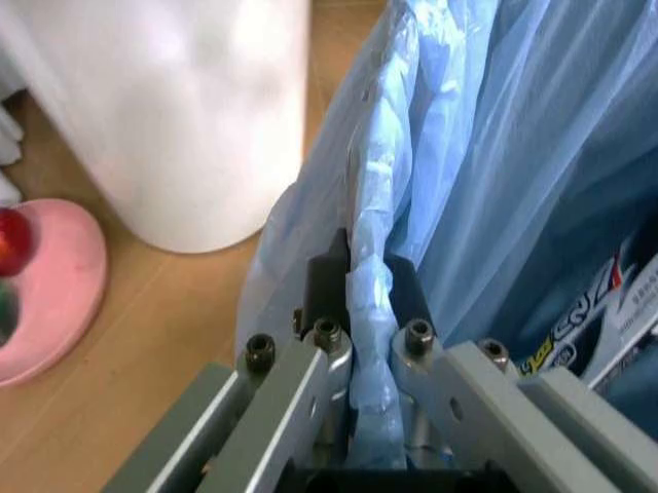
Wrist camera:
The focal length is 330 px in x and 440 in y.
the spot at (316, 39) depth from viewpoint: 72.5 cm.
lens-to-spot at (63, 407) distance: 42.0 cm.
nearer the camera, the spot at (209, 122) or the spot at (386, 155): The spot at (386, 155).
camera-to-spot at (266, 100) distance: 37.6 cm.
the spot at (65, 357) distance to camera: 44.1 cm.
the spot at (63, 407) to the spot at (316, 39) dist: 65.8 cm.
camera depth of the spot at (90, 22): 26.5 cm.
